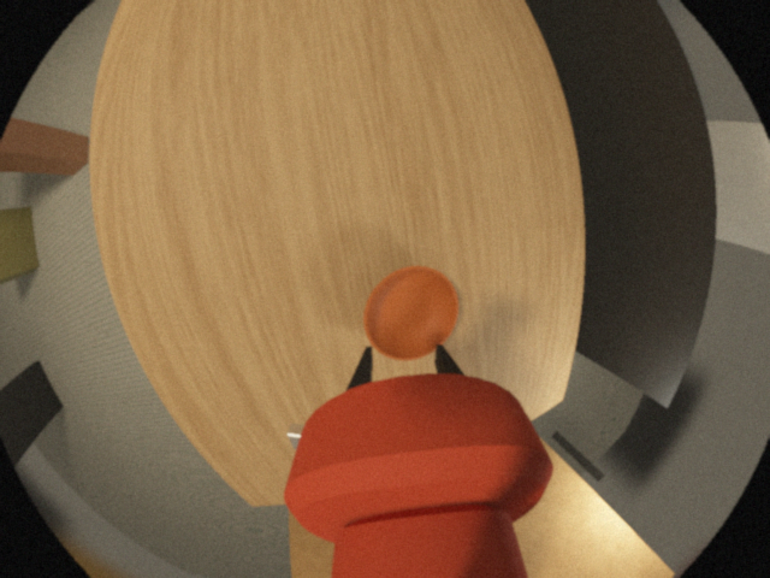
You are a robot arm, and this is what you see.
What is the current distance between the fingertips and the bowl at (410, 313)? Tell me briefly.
Looks like 14.0cm.
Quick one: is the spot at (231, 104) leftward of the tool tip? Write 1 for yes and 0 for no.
1
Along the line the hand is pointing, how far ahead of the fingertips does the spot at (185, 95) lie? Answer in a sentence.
It's 10.0cm.
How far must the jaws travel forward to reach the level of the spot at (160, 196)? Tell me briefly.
Looks like 8.6cm.
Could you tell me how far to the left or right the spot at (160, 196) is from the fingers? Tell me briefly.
Approximately 23.6cm left.
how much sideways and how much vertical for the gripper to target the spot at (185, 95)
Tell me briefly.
About 21.6cm left and 21.3cm up.
